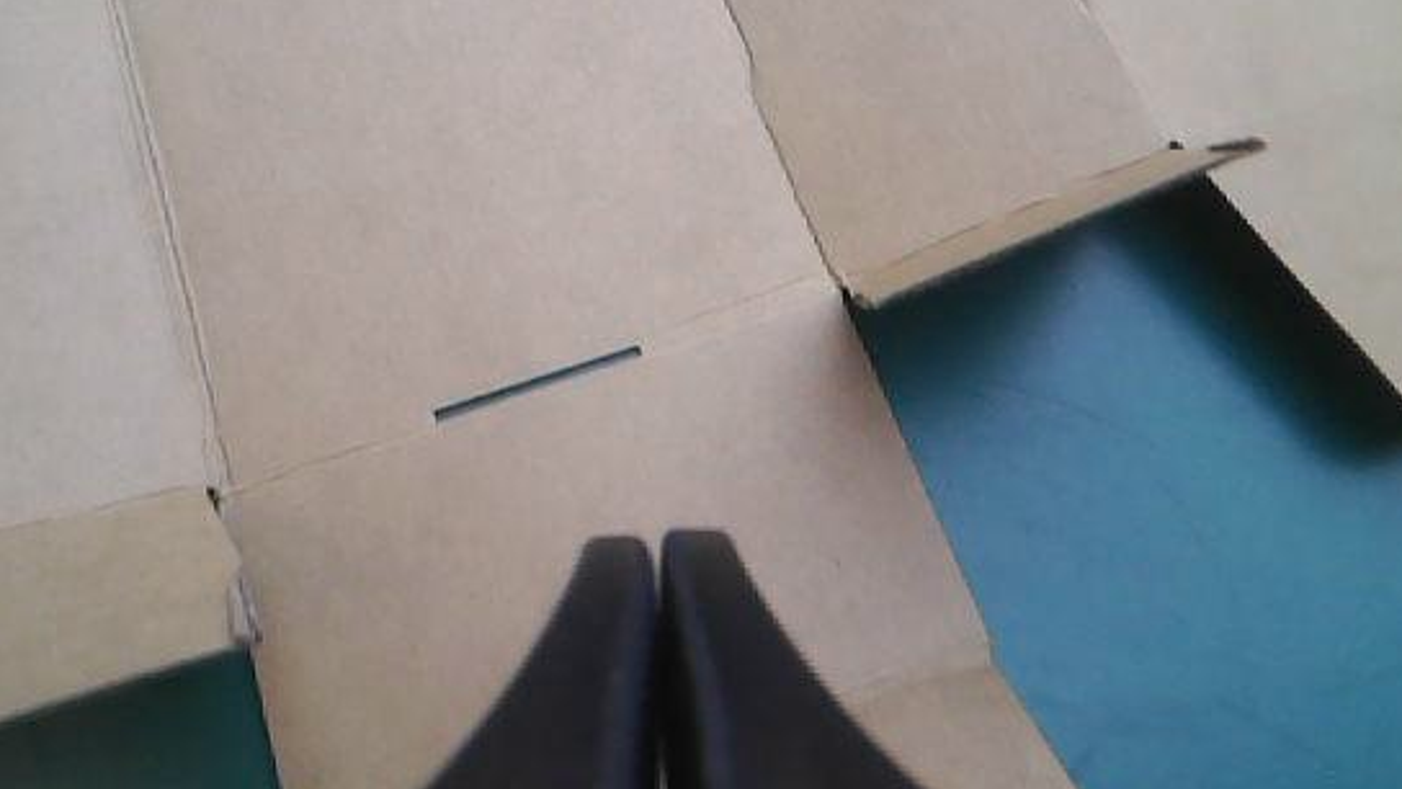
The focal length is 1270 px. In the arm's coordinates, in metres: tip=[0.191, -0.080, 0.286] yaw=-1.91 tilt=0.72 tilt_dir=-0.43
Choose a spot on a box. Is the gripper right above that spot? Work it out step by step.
Box: pixel (423, 70)
Where the gripper would land: (597, 715)
Error right in the picture ≈ -0.050 m
Error up in the picture ≈ 0.183 m
Picture right, in the arm's axes = (cos(yaw), sin(yaw)) = (cos(-1.91), sin(-1.91)) = (-0.333, -0.943)
Picture up, in the arm's axes = (-sin(yaw), cos(yaw)) = (0.943, -0.333)
Move = error right × picture right + error up × picture up = -0.050 × (-0.333, -0.943) + 0.183 × (0.943, -0.333) = (0.189, -0.014) m
New position = tip + move = (0.191, -0.080) + (0.189, -0.014) = (0.380, -0.094) m
Distance to move = √(0.189² + (-0.014)²) = 0.190 m
Lined up (within 0.02 m)? 0.190 ≥ 0.02, so no
